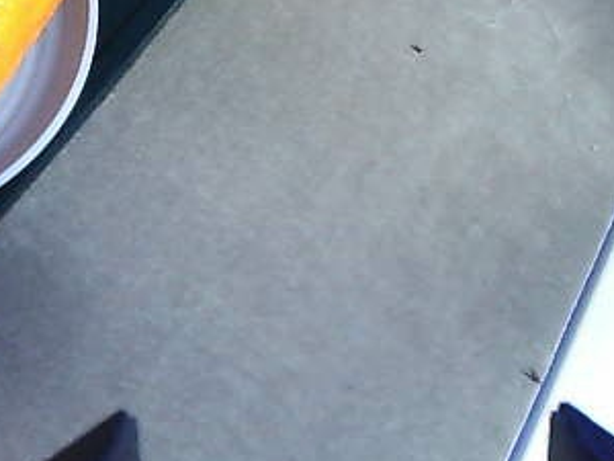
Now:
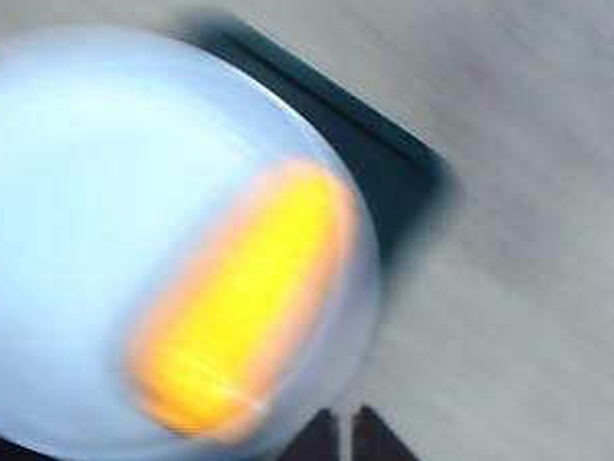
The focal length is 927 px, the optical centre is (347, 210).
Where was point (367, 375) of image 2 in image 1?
[105, 149]
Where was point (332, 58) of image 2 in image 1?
out of view
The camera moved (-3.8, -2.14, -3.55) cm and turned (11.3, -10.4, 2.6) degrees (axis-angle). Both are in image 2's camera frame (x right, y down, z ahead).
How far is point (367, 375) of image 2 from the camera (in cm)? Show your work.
Same point in image 1: (105, 149)
Lens distortion: small
Corrected for the turn = (105, 149) rotated by (-11.3, 10.4, -2.6) degrees = (279, 339)
Parallax in x = 279 - 367 = -88 px
Pixels from centre = 279 - 347 = -68 px
Depth = (focal length * move right - pixels from centre * move ahead) / parallax = (927 * (-3.8) - (-68) * (-3.55)) / (-88) = (-3522.6 - 241.4) / (-88) = -3764 / (-88) = 42.8 cm
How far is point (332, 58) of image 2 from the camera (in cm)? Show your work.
Same point in image 1: out of view, so can't triangulate
Estimated depth: about 53.1 cm
